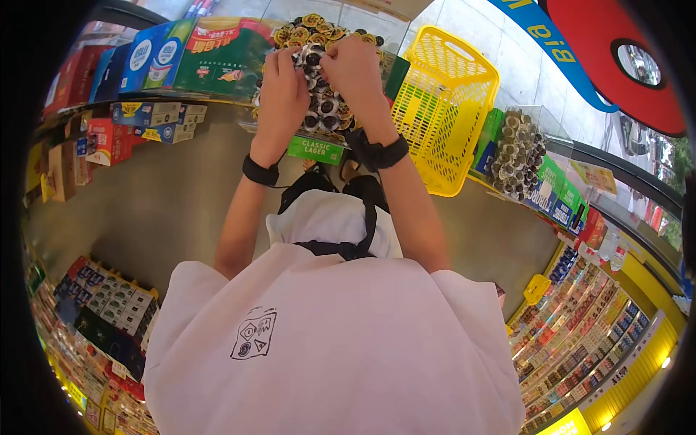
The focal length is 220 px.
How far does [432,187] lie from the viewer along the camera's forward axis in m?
0.673

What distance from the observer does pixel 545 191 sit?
26.35 inches

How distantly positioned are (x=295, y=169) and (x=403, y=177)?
114.6 centimetres

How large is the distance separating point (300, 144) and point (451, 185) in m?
0.784

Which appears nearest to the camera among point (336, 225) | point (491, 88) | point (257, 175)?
point (257, 175)

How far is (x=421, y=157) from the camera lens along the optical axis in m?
0.805

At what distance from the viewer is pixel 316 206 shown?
46.1cm

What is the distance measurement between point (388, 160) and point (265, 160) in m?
0.176

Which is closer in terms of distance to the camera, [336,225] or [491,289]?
[491,289]

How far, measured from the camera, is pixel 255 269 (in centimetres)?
25.9

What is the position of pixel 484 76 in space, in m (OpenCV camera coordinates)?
(0.405, -0.488, 0.521)

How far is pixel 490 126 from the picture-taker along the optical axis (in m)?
0.541

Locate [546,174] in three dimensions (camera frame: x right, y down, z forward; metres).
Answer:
(0.739, -0.206, 0.636)

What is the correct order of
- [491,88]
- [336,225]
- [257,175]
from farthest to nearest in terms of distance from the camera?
[491,88] > [336,225] > [257,175]

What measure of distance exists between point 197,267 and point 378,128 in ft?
1.039

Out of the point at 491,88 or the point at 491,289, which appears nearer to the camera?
the point at 491,289

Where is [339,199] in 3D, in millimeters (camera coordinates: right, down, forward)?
(-44, -57, 476)

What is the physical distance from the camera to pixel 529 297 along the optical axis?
6.940 ft

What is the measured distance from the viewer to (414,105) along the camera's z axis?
0.707 metres

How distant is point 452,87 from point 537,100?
4.859 feet

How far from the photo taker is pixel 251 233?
34.4 cm

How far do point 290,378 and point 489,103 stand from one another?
2.497 ft
